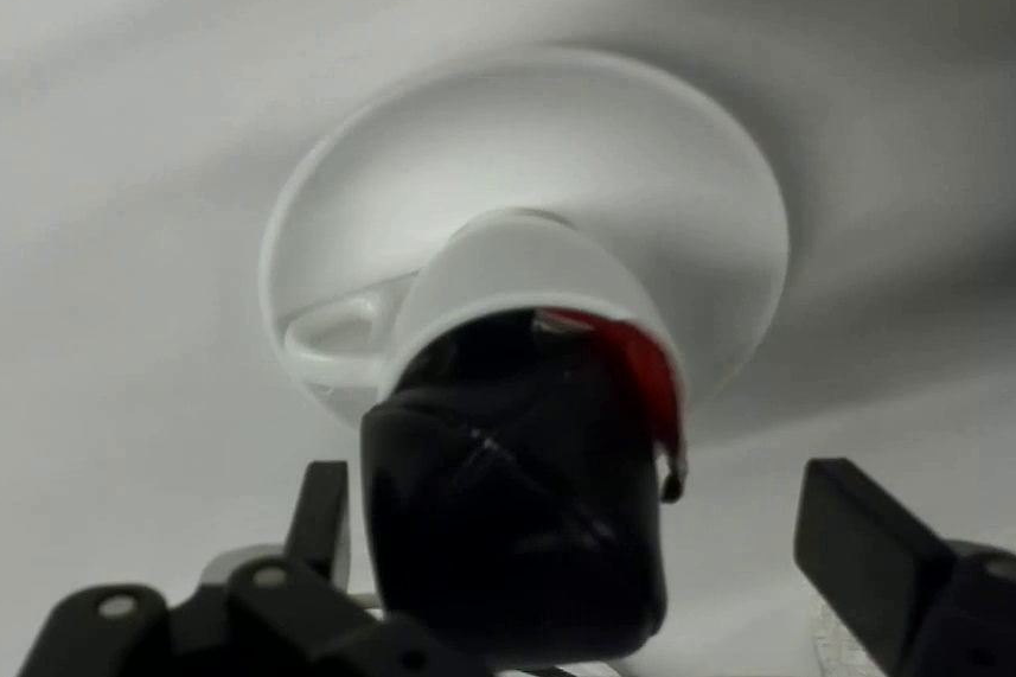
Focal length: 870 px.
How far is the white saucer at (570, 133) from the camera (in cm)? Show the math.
Physical size ≈ 11.1 cm
Edges: (288, 181), (789, 250)
Size in pixels = √((789 - 288)² + (250 - 181)²) = 506 px
Depth = focal length × physical size / size in pixels = 870 × 11.1 / 506 = 19.1 cm
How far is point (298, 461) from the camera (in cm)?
27.0
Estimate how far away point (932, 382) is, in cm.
24.7
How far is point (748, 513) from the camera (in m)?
0.290
